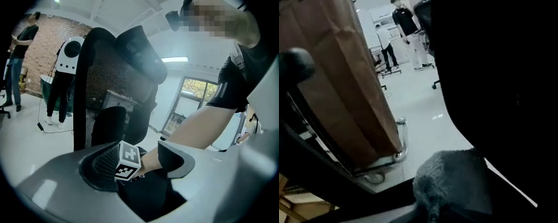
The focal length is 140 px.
How far back from the lens is point column 407, row 30? Use cm.
~271.9 cm
how far away is point column 309, row 115 from the camera in this shot
Use cm.
~53.4 cm
How far from the camera would you say point column 355, row 97 is? Use cm.
~60.4 cm
I need the actual distance from point column 347, row 88 to point column 407, row 30, not the on-screen one. Use cm.
~264.0 cm
